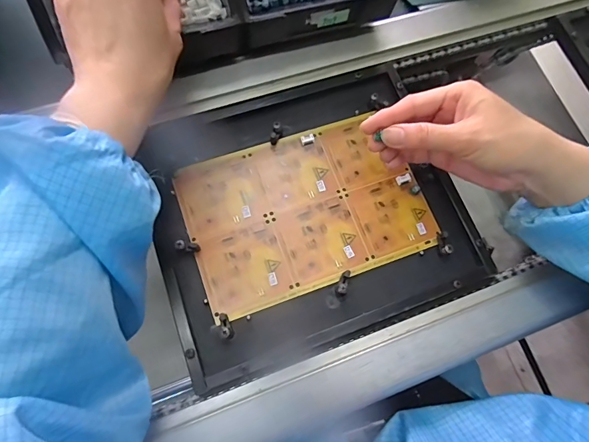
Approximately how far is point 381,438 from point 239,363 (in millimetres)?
150

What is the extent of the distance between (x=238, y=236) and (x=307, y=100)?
15.8 centimetres

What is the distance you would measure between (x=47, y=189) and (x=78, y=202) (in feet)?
0.053

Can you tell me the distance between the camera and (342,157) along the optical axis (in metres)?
0.360

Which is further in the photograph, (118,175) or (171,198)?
(171,198)

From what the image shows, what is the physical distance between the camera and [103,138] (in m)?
0.223

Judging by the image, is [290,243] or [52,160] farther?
[290,243]

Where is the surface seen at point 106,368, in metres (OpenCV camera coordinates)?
(-0.115, 0.090, 0.233)

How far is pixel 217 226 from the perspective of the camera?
33.4 centimetres

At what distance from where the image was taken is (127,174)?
0.733 feet

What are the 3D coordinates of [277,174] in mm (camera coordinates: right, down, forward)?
(-16, -43, 351)

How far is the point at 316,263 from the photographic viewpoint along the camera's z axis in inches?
12.93

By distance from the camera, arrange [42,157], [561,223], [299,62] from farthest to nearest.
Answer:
[299,62] > [561,223] > [42,157]

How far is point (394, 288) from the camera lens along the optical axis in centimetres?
32.9

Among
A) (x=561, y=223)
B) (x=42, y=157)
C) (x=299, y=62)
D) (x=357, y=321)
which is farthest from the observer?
(x=299, y=62)

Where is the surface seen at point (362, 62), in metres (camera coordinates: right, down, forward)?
(0.069, -0.161, 0.386)

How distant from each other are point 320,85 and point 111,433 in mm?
336

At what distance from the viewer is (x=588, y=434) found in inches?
9.56

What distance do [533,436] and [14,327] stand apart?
13.23 inches

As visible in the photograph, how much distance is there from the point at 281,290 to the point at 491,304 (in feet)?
0.588

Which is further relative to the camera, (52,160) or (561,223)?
(561,223)

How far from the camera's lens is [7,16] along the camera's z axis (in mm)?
402

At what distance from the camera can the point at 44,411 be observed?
184 millimetres
